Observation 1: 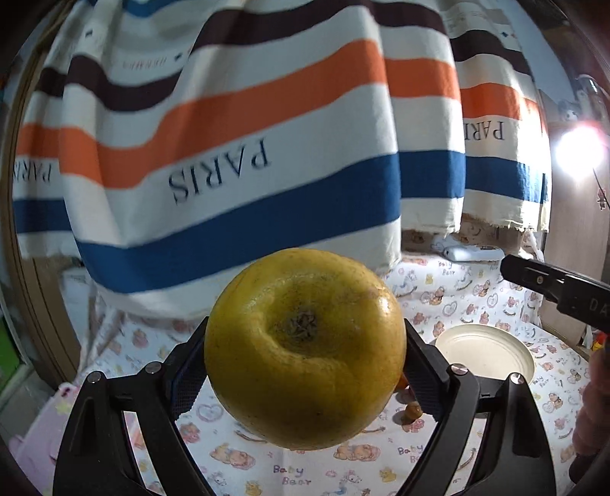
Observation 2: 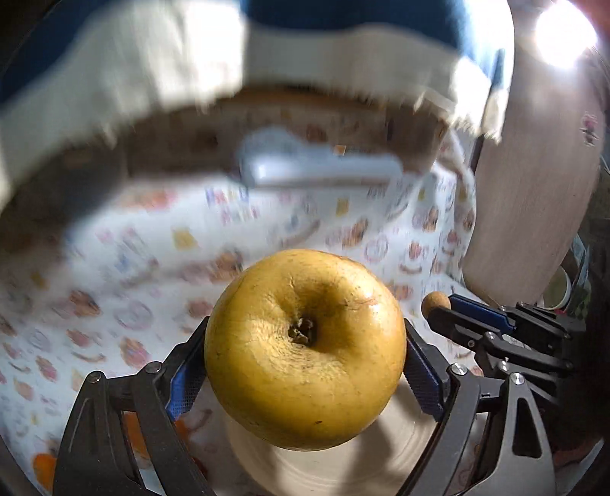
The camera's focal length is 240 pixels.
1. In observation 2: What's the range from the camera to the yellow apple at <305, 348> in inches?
Around 2.8 inches.
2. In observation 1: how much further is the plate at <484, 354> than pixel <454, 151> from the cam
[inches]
Just about 1.8 inches.
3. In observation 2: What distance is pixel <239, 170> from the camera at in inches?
I'd say 6.6 inches.
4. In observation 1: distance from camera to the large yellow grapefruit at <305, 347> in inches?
2.7 inches.
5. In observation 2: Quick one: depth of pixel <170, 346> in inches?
7.3 inches, roughly.
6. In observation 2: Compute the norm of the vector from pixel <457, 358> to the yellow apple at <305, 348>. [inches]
I'd say 10.0 inches.
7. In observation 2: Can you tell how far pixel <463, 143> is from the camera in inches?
Pixel <463, 143> sits about 10.8 inches away.
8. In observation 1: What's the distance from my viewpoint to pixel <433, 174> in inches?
It's about 10.1 inches away.
